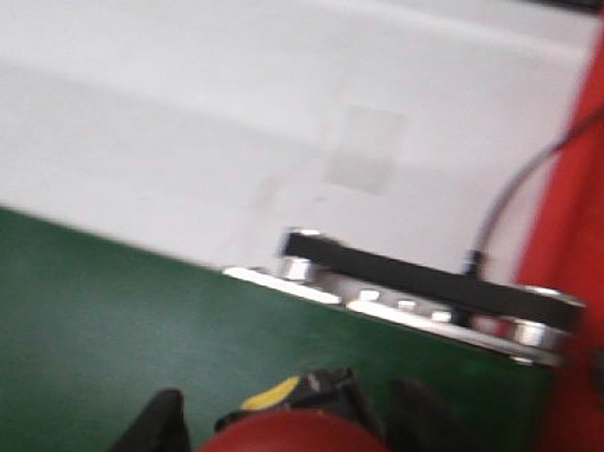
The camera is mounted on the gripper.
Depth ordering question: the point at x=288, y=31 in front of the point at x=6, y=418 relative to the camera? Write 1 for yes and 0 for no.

0

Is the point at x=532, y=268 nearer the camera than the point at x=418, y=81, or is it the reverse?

The point at x=532, y=268.

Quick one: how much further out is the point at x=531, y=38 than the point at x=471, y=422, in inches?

3.6 inches.

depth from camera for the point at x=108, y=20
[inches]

14.2 inches.

